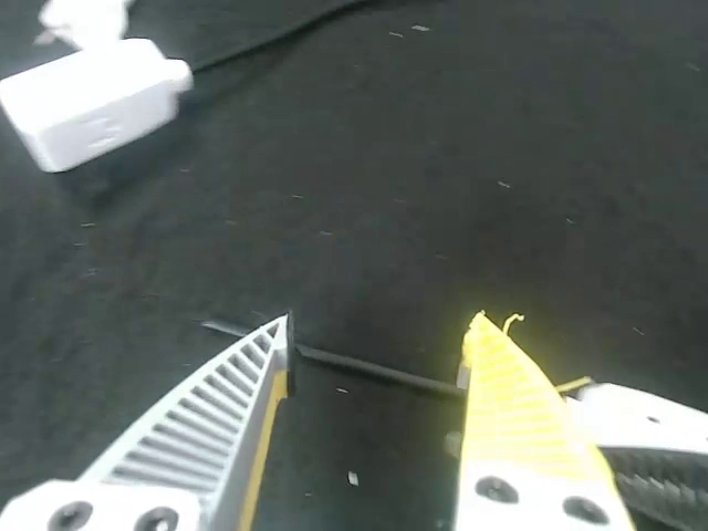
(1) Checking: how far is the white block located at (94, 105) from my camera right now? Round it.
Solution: about 0.17 meters
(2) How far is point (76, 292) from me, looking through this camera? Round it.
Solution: about 0.18 meters
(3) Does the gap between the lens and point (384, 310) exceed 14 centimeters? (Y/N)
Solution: Y
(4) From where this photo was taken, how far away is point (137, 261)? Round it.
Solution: about 0.19 meters
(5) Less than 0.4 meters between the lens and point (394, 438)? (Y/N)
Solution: Y
